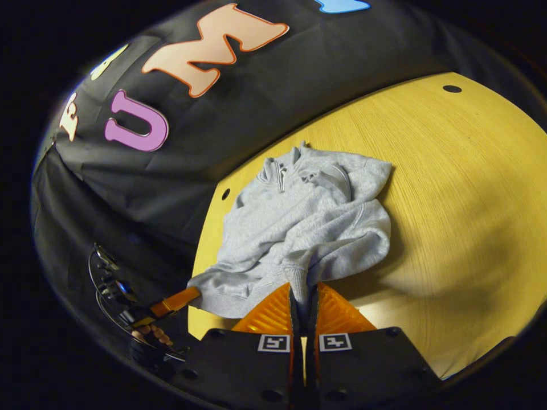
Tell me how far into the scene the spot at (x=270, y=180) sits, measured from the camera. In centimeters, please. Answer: Roughly 47.8cm.
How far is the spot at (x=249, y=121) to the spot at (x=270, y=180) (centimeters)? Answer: 21.7cm or so.
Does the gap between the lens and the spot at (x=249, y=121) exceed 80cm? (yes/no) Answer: no
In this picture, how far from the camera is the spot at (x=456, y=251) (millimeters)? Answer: That's 130mm.
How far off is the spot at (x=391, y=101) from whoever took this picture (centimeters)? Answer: Approximately 34.1cm.
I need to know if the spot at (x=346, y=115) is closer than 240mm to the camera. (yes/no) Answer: no
